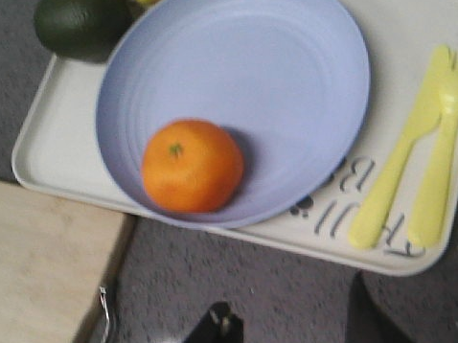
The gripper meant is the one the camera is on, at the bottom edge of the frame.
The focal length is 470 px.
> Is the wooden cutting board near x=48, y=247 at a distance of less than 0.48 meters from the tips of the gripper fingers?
Yes.
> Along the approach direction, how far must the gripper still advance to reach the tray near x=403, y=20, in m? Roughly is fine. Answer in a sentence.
Looking down the gripper's axis, the fingertips are behind the tray near x=403, y=20 by 0.30 meters.
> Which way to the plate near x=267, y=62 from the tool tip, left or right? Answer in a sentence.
With respect to the fingers, the plate near x=267, y=62 is located on the left.
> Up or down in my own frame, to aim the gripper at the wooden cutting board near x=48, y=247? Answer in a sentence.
In the end effector's frame, the vertical direction toward the wooden cutting board near x=48, y=247 is down.
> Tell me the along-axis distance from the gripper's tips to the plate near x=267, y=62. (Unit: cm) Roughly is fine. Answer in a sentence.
The forward offset of the plate near x=267, y=62 from the gripper's fingertips along the approach axis is 31 centimeters.
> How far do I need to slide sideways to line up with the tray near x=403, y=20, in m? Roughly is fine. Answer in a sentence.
The sideways correction needed to align the end effector with the tray near x=403, y=20 is 0.09 meters to the right.
